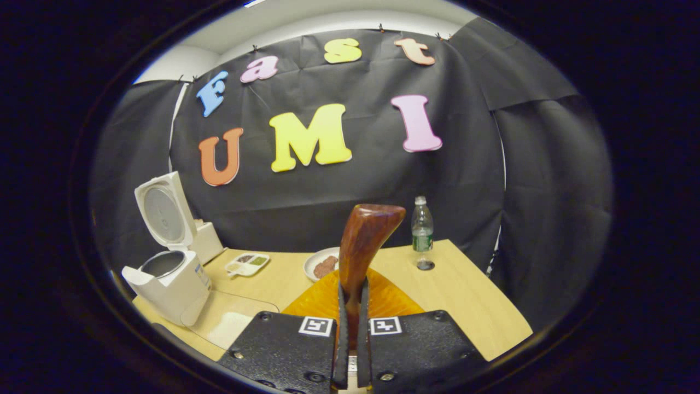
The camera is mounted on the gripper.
the point at (253, 237) depth from viewpoint (m) = 0.751
distance camera to the point at (397, 180) (m) = 0.679
the point at (363, 331) camera distance (m) = 0.063
closer to camera (the point at (478, 132) vs the point at (211, 202)) = point at (478, 132)
the point at (320, 192) z-depth (m) = 0.712
camera-to-point at (380, 85) distance (m) = 0.616
straight-line distance the point at (363, 331) to the point at (397, 180) (m) = 0.662
